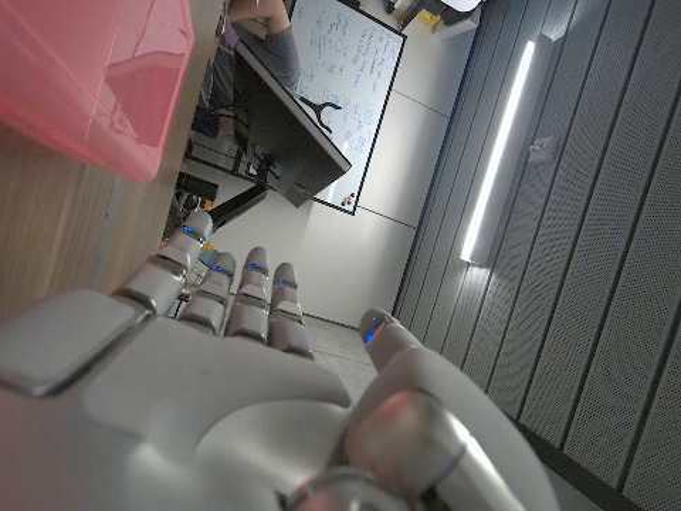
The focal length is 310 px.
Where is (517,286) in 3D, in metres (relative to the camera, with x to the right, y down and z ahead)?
(0.904, 0.149, 1.728)

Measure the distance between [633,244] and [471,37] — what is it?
6.694 feet

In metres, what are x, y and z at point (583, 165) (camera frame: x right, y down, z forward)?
(1.117, -0.384, 1.590)

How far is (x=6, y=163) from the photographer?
0.154 metres

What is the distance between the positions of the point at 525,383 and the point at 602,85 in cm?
133.7

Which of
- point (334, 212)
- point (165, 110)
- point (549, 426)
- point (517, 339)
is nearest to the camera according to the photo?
point (165, 110)

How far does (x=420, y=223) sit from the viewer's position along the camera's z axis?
266.0 cm

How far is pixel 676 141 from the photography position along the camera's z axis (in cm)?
130.4

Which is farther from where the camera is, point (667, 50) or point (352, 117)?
point (352, 117)

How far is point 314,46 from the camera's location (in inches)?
81.22

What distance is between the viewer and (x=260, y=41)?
1.412m

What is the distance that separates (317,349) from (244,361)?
1761mm

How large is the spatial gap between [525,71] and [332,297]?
1.791 meters

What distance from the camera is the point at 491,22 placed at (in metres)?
2.527

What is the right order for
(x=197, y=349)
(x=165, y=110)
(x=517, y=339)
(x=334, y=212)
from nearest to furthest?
(x=197, y=349) → (x=165, y=110) → (x=517, y=339) → (x=334, y=212)

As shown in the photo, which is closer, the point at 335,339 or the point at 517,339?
the point at 517,339

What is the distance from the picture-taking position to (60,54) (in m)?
0.099

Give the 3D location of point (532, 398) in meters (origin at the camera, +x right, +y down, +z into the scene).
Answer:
(0.856, 0.597, 1.498)

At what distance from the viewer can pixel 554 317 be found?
1.515m

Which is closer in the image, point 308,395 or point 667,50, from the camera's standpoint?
point 308,395

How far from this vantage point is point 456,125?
2584mm

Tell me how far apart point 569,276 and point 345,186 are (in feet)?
4.367

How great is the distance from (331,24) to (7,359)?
2469 mm
